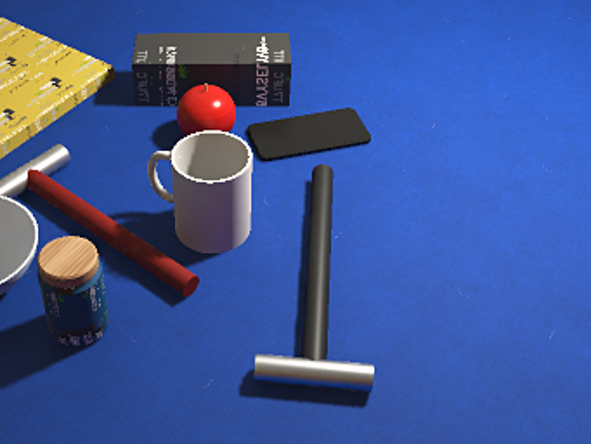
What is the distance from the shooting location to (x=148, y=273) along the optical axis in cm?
93.1

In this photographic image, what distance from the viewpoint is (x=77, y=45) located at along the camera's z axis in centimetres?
124.2

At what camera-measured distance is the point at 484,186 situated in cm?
106.1

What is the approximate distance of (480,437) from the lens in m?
0.81

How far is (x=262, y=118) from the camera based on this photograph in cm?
113.6

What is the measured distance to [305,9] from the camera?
133.9cm

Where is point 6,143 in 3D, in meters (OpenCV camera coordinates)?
(-0.356, -0.097, 1.049)

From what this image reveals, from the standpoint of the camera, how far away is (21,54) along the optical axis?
1.18 meters

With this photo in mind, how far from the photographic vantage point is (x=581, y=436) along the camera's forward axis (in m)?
0.82

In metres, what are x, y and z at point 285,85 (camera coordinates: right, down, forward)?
(-0.014, -0.177, 1.134)

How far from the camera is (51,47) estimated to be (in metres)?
1.20
